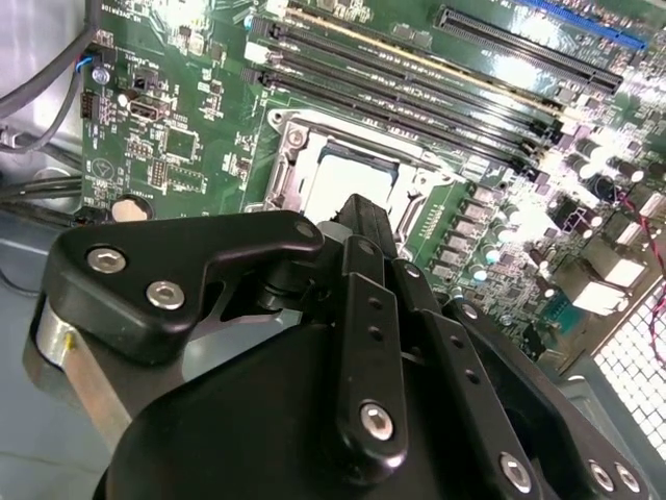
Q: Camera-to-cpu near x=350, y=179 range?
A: Around 21.9 cm.
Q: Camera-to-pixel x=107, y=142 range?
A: Around 22.1 cm.
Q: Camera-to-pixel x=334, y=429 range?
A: Around 6.2 cm.
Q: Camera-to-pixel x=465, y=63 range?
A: Around 19.4 cm.
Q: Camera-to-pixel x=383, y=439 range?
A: Around 6.2 cm.
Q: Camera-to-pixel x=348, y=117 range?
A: Around 20.8 cm.
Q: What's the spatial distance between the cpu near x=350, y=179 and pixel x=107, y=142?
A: Around 13.3 cm.
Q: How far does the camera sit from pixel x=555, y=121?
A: Around 19.7 cm.
